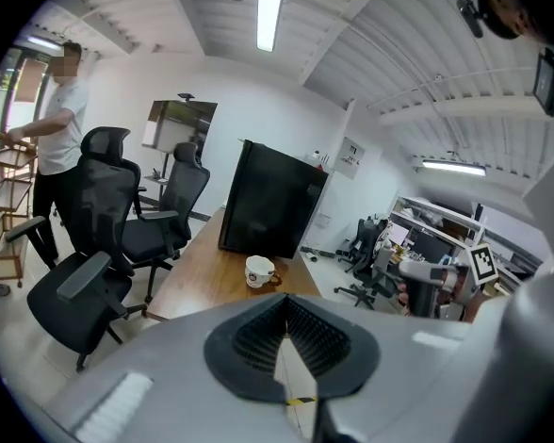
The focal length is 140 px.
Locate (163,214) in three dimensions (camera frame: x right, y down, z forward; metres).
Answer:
(-0.679, -0.045, 0.733)

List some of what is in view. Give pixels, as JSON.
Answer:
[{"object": "wooden rack", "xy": [0, 204]}, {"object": "bystander", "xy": [58, 109]}]

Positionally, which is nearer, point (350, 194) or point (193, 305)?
point (193, 305)

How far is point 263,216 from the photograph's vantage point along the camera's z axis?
616 millimetres

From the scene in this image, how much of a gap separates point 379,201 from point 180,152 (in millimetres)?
3338

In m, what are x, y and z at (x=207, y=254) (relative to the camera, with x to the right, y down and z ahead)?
(-0.295, 0.141, 0.568)

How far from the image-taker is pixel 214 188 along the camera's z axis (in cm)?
217.8

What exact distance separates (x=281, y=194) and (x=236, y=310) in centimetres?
54.2

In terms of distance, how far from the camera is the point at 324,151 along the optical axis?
7.219 ft

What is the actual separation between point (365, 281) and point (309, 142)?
7.156 ft

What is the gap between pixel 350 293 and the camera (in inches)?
65.25

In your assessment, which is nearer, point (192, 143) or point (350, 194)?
point (192, 143)

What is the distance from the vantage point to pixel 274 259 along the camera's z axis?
71.6cm

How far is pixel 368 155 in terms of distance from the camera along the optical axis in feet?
7.117

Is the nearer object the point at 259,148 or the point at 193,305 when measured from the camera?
the point at 193,305

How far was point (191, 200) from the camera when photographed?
1.003 metres

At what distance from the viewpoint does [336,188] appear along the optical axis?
2268mm

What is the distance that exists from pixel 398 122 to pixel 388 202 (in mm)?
1695
